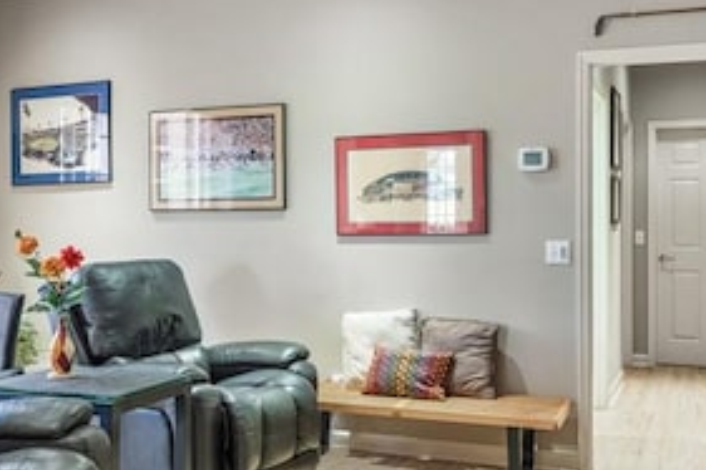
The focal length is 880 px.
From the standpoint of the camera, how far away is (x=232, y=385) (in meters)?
3.96

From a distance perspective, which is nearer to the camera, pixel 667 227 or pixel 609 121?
pixel 609 121

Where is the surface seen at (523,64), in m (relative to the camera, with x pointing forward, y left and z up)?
(4.38, -0.85, 0.86)

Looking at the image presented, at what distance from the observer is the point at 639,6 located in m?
4.16

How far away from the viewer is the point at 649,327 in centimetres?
758

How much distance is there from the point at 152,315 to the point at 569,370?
6.72 ft

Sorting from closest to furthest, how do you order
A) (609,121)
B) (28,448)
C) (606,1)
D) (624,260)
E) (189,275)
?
(28,448), (606,1), (189,275), (609,121), (624,260)

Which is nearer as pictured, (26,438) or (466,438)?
(26,438)

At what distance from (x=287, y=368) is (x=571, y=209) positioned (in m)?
1.59

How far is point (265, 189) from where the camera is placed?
193 inches

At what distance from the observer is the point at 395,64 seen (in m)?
4.62

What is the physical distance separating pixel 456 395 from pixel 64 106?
2.97 m

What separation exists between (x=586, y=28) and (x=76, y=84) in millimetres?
3031

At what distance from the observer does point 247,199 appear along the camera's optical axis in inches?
195

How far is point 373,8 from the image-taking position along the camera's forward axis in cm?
466

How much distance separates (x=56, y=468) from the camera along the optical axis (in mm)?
2601

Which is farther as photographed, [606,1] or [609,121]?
[609,121]

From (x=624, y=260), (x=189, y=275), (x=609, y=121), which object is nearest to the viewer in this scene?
(x=189, y=275)

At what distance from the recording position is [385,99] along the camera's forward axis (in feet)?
15.3

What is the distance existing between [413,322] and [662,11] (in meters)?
1.93

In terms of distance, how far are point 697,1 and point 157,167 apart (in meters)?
3.05

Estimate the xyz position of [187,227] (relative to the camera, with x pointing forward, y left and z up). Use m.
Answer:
(5.12, 0.97, 0.05)

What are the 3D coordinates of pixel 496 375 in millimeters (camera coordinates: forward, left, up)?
(4449, -718, -703)
